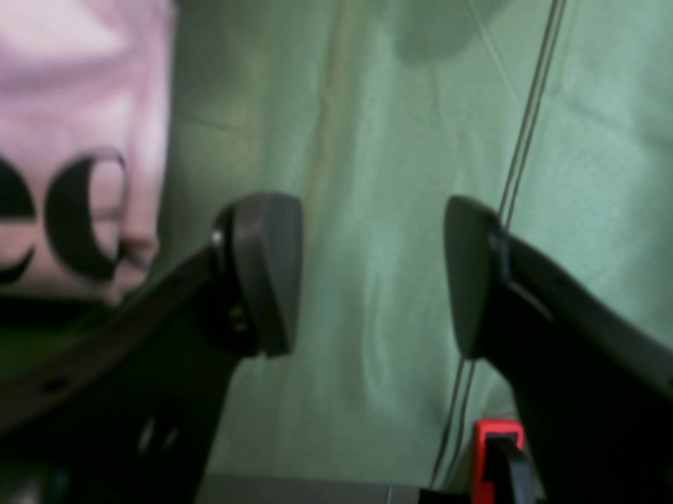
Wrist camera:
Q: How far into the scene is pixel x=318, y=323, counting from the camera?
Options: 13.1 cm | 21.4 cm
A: 21.4 cm
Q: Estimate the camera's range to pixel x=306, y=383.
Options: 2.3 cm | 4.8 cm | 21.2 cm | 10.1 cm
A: 21.2 cm
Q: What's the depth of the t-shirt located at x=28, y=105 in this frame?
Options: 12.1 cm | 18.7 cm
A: 18.7 cm
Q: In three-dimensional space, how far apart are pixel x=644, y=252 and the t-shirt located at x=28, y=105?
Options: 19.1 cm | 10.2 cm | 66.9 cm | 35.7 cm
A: 35.7 cm
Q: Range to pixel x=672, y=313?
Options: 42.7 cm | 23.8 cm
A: 23.8 cm
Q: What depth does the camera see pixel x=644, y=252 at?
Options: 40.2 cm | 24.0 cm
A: 24.0 cm
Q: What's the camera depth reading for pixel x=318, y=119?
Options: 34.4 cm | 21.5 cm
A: 21.5 cm
